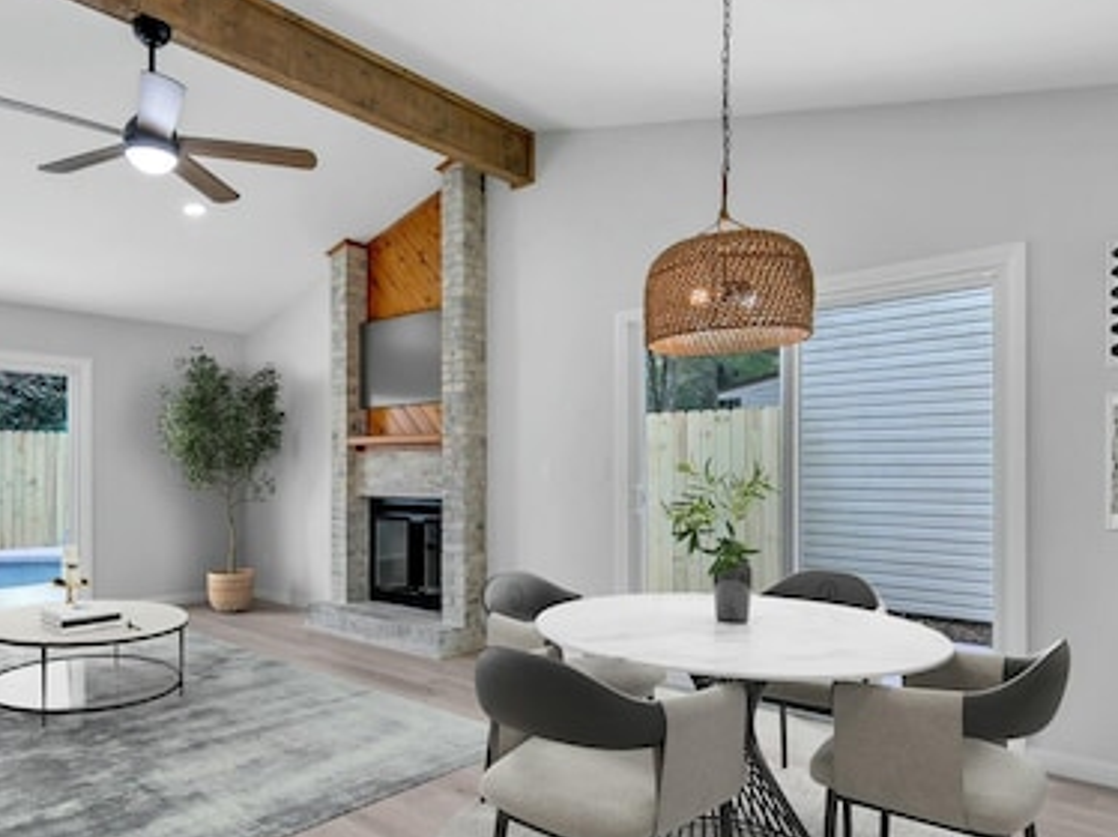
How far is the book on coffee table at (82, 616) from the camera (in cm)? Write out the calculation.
Edge pixels: (43, 618), (121, 611)
Physical size ≈ 39.2 cm
Size in pixels = √((121 − 43)² + (618 − 611)²) = 78 px
Focal length ≈ 830 px
Depth = focal length × physical size ÷ size in pixels = 830 × 39.2 ÷ 78 = 417.1 cm
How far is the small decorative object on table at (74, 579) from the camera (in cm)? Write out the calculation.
Edge pixels: (72, 545), (72, 605)
Physical size ≈ 30.6 cm
Size in pixels = 605 − 545 = 60 px
Depth = focal length × physical size ÷ size in pixels = 830 × 30.6 ÷ 60 = 423.3 cm
